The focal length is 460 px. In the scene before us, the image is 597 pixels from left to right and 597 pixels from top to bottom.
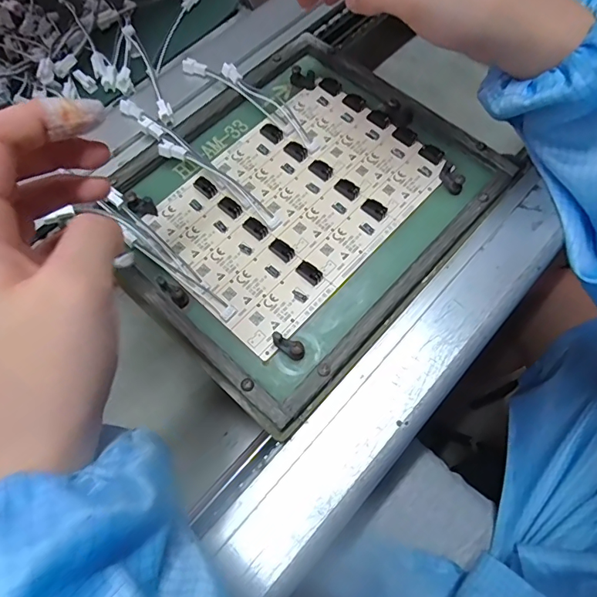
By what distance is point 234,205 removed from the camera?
310 millimetres

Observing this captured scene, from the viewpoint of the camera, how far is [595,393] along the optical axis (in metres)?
0.483

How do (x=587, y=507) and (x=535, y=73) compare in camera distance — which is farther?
(x=587, y=507)

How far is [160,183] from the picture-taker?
12.61 inches

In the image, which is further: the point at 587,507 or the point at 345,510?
the point at 587,507

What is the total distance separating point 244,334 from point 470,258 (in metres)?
0.150

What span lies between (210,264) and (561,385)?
439mm

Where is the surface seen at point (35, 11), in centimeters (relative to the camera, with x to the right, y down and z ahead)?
(-21.2, -23.1, 36.9)

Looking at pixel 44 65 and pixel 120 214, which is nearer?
pixel 120 214

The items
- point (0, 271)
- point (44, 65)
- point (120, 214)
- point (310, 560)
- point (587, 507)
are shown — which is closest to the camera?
point (0, 271)

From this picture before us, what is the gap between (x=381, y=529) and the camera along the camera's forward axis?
398mm

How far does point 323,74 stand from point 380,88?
0.166ft

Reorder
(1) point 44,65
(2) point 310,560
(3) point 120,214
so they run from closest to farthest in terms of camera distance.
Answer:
1. (2) point 310,560
2. (3) point 120,214
3. (1) point 44,65

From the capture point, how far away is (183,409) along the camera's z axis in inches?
14.64

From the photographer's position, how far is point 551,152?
29.5 cm

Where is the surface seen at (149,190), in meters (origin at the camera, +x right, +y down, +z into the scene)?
(-0.103, -0.075, 0.317)

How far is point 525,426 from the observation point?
1.628 ft

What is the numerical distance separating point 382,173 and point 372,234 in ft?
0.166

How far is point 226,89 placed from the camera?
344mm

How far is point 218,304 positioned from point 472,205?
0.587 ft

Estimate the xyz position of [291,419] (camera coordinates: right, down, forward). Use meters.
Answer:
(-0.004, 0.066, 0.249)

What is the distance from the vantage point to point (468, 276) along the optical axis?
0.929ft

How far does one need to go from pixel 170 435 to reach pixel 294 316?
158 millimetres
